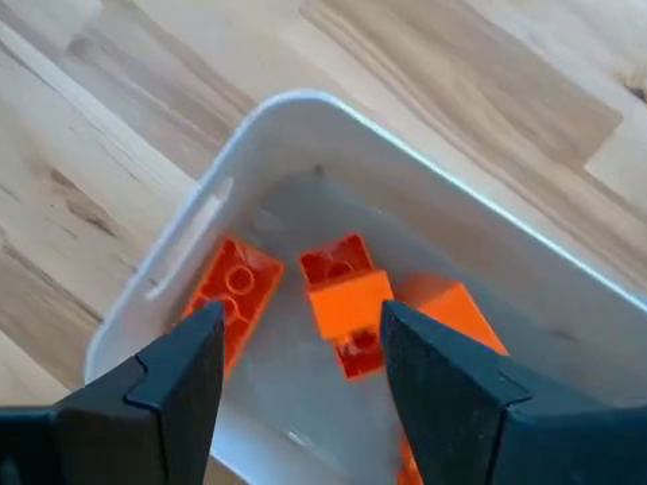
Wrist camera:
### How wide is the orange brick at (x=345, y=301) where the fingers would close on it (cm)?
2.1 cm

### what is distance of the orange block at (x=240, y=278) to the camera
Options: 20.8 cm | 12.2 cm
20.8 cm

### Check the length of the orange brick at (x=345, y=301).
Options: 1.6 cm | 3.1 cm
3.1 cm

